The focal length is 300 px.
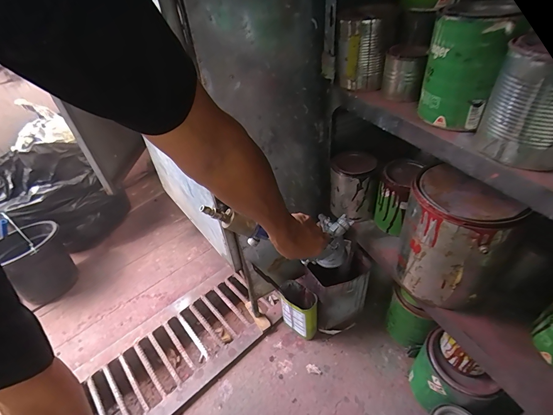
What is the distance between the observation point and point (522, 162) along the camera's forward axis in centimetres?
32.9

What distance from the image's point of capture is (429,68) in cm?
39.4

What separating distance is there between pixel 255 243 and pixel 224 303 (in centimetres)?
61.9

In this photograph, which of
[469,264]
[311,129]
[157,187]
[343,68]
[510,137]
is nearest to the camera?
[510,137]

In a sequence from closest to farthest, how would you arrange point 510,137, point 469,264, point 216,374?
point 510,137
point 469,264
point 216,374

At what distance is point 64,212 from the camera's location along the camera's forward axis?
1.334 metres

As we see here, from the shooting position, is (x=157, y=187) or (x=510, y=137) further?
(x=157, y=187)

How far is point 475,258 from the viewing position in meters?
0.437

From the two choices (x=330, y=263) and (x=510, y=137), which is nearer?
(x=510, y=137)

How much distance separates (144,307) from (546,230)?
1.148 m

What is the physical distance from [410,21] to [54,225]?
4.641 feet

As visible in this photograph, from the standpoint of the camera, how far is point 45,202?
1.275 m

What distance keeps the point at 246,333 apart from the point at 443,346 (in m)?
0.551

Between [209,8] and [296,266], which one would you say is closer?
[209,8]

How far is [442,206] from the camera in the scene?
0.439 meters

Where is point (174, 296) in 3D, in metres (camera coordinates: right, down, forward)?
(-0.380, 0.332, 1.122)

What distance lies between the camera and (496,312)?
0.531m

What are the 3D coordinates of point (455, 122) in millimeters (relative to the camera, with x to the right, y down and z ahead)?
(234, -111, 394)

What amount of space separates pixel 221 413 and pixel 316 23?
954 mm

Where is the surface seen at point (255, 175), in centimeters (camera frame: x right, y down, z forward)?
(-2.5, -3.7, 35.5)

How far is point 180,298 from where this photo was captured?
110.1 centimetres

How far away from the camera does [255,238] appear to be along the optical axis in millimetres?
551

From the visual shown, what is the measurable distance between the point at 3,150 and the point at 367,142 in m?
1.647
